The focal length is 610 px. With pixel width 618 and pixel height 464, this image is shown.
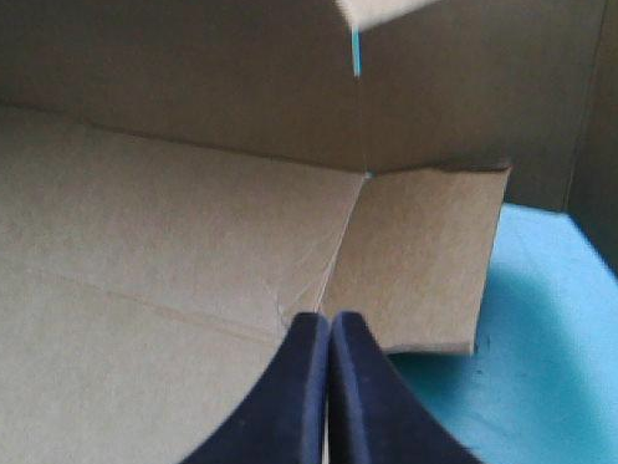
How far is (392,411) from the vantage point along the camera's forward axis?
0.09m

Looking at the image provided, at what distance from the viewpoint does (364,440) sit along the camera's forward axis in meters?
0.08

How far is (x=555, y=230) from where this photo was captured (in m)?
0.33

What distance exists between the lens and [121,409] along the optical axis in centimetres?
30.6

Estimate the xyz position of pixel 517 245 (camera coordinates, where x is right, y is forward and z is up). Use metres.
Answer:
(0.112, 0.331, -0.007)

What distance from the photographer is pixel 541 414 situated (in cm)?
28.2

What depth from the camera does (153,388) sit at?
0.31 metres

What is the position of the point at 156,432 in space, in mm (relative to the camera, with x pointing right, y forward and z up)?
(-71, 297, -93)

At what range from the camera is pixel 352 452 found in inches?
2.98

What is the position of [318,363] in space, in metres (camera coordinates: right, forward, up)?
(0.002, 0.098, -0.021)

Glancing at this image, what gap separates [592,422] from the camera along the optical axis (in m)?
0.28

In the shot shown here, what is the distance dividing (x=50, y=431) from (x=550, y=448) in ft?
0.76

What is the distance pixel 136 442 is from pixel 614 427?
0.709 ft

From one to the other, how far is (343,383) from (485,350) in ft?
0.74

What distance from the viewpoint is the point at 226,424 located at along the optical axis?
0.08 meters

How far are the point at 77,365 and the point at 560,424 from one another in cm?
23.4

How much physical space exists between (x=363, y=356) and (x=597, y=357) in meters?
0.23
